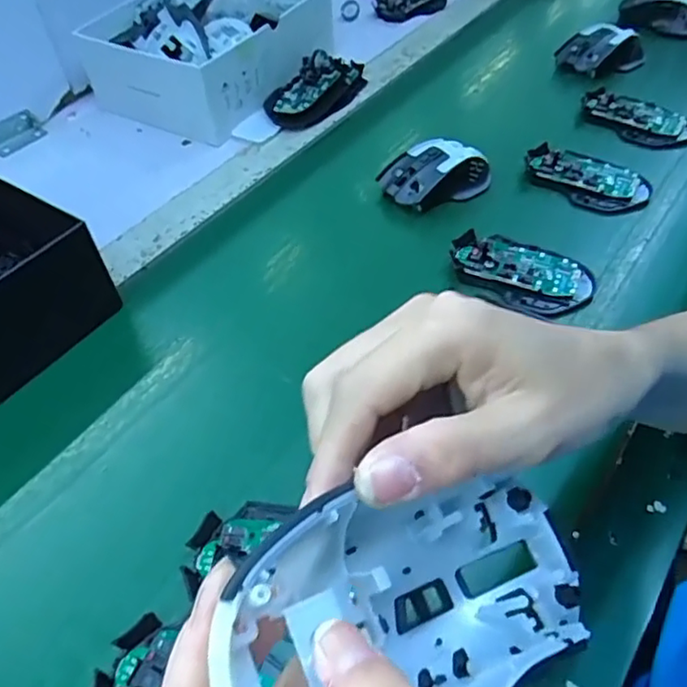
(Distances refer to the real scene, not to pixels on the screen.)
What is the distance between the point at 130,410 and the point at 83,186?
33.5 cm

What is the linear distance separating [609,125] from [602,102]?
3.1 cm

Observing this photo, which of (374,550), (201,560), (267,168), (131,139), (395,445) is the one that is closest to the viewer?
(395,445)

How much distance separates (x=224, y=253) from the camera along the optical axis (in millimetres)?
556

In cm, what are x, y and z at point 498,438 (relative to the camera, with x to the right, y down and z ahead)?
(4.3, 2.7, 17.1)

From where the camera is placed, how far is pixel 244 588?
0.481 feet

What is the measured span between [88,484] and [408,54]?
25.50 inches

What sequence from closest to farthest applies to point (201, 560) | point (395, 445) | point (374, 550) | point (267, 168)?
point (395, 445), point (374, 550), point (201, 560), point (267, 168)

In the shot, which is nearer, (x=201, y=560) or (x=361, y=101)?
(x=201, y=560)

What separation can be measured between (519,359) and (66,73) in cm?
73.4

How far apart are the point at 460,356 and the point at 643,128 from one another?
1.852 feet

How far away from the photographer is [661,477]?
38.7 centimetres

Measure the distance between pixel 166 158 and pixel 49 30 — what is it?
0.20 metres

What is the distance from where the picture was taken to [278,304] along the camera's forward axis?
0.56 m

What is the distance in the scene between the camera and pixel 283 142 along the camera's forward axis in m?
0.66

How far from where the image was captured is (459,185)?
56.5 centimetres

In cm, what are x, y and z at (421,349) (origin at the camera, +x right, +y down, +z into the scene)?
(2.3, 0.2, 18.1)

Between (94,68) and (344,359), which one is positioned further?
(94,68)

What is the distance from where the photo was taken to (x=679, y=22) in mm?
737

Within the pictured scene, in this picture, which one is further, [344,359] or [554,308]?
[554,308]

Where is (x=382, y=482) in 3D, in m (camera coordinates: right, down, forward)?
(0.010, 0.037, 0.163)

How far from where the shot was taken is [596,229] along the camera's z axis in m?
0.54

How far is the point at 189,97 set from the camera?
2.113 ft
